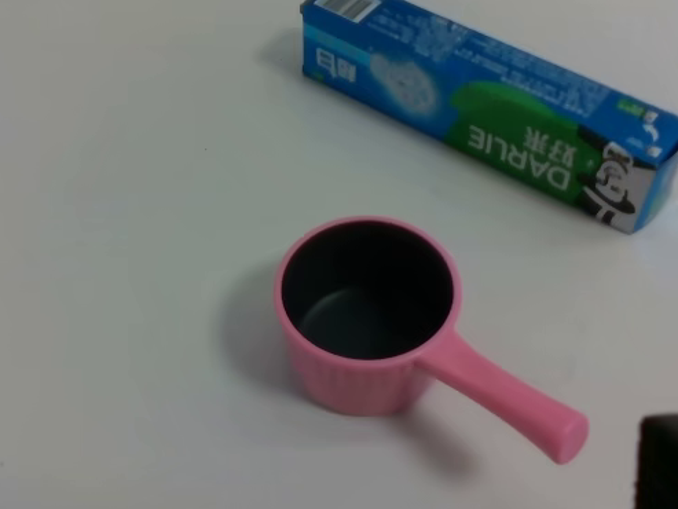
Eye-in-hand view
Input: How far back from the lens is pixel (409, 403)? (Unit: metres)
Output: 0.412 metres.
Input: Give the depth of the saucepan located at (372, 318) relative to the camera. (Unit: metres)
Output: That's 0.451 metres.
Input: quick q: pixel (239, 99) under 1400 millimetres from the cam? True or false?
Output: True.
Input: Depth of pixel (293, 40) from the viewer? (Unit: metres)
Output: Approximately 0.617 metres.
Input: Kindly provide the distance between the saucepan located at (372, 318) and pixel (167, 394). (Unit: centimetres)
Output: They're about 11.5 centimetres apart.
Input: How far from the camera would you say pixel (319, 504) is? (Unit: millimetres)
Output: 387 millimetres, roughly.
